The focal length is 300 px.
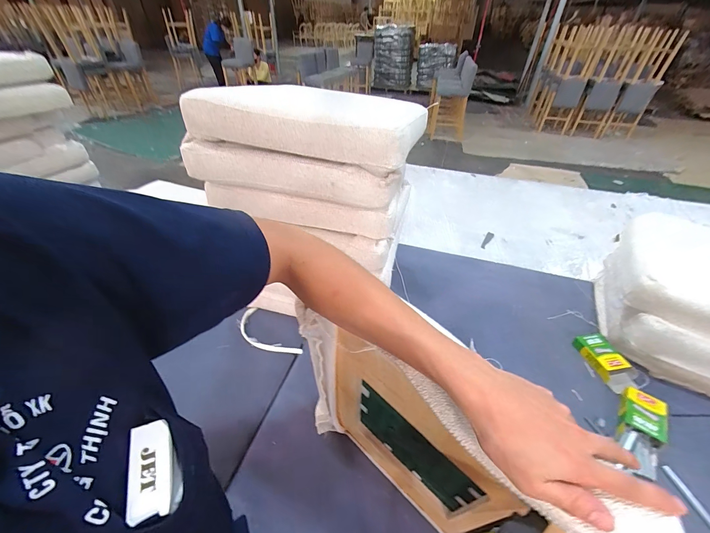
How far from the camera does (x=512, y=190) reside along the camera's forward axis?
6.153 ft

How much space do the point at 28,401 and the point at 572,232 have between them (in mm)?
1903

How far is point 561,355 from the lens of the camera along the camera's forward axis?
0.844 metres

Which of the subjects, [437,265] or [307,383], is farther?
[437,265]

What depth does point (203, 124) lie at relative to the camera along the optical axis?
0.577m

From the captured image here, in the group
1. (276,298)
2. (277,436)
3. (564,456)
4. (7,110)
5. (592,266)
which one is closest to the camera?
(564,456)

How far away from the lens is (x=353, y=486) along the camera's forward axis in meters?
0.603

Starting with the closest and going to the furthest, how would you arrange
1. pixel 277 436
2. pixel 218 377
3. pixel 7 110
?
pixel 277 436, pixel 218 377, pixel 7 110

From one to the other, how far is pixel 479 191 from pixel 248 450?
70.22 inches

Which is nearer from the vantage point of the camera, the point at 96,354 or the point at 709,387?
the point at 96,354

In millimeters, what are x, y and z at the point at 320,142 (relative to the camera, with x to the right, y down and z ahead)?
(-61, -218, 530)

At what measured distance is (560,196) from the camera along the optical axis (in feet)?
5.977

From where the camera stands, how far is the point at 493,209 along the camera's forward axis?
1696mm

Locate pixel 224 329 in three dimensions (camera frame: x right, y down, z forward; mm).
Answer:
(-357, 173, 830)

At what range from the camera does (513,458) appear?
0.238 metres

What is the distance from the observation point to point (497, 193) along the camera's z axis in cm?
184.6

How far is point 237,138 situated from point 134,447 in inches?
20.68

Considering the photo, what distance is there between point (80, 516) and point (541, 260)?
162.7 centimetres

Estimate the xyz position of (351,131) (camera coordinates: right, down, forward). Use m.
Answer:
(-0.007, -0.223, 0.499)

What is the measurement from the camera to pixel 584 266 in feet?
4.508

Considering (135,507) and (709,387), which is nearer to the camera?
(135,507)

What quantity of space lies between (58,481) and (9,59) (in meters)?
1.594

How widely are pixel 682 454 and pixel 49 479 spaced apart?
103.2 centimetres
